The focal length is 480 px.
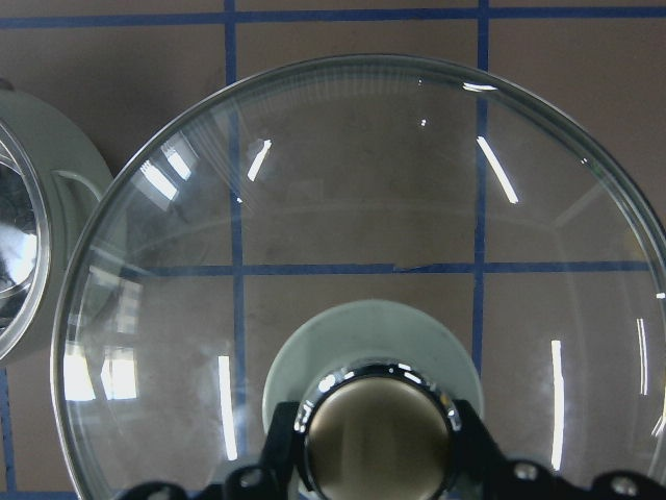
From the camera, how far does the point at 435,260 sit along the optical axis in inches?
18.33

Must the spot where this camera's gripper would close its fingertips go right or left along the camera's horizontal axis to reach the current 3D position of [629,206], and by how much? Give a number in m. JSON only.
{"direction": "right", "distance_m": 0.096}

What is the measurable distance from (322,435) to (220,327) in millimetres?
267

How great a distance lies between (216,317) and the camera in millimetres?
373

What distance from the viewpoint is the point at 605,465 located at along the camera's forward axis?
38.9 centimetres

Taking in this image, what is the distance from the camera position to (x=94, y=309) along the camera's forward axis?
7.56 inches

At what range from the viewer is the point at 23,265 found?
42.9 centimetres

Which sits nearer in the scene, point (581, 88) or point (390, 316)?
point (390, 316)

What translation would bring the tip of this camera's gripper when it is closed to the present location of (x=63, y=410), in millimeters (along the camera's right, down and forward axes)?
(-115, 2, 22)

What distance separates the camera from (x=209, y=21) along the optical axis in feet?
1.46

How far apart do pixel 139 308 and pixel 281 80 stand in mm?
119

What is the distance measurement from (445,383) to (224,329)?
27.2cm

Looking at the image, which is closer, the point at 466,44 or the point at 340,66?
the point at 340,66

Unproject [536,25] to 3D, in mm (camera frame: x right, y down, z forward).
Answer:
(182, -204, 442)

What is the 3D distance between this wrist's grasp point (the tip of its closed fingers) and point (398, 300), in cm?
31.6

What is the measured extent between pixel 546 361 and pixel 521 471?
0.39 m

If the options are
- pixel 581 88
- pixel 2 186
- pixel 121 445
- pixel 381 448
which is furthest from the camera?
pixel 581 88

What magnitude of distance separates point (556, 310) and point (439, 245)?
0.13 meters

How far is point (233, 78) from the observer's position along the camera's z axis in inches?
17.64

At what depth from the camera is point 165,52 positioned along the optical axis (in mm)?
447

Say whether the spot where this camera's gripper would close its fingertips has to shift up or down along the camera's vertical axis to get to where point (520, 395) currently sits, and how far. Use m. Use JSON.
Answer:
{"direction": "down", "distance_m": 0.087}

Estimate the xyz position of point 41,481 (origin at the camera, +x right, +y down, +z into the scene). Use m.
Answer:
(-0.311, 0.245, 0.497)

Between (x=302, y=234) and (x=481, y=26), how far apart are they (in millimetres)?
254

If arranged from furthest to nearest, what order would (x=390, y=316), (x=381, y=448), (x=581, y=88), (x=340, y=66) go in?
1. (x=581, y=88)
2. (x=340, y=66)
3. (x=390, y=316)
4. (x=381, y=448)

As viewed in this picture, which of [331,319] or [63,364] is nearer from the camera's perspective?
[331,319]

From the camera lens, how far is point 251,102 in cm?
18.8

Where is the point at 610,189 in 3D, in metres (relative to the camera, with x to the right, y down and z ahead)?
(0.101, -0.021, 0.178)
